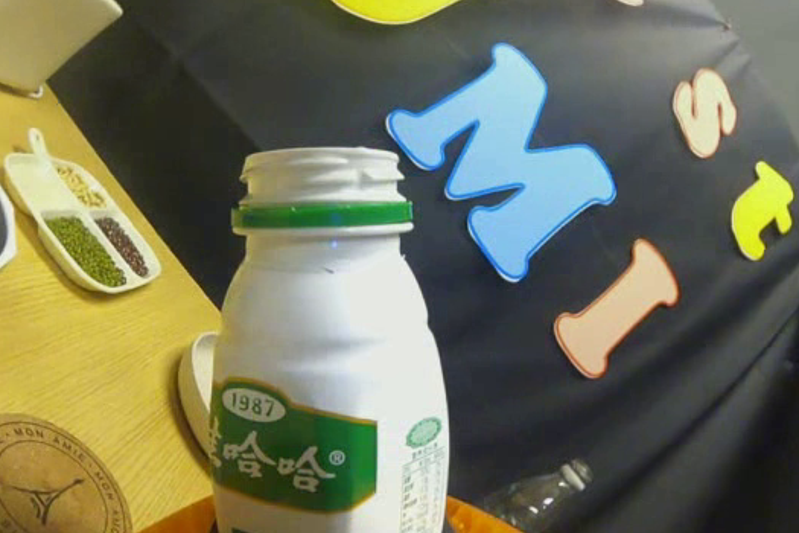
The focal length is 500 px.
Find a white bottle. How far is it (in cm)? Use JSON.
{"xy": [326, 408], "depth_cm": 9.1}
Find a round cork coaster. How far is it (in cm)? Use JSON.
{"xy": [41, 497], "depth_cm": 17.6}
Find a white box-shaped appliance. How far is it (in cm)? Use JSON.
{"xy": [8, 5], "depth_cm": 30.3}
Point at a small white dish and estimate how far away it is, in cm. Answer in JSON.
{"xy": [82, 226], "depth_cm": 39.5}
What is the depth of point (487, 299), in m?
0.83
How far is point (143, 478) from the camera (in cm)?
25.0
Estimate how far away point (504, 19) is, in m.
0.75
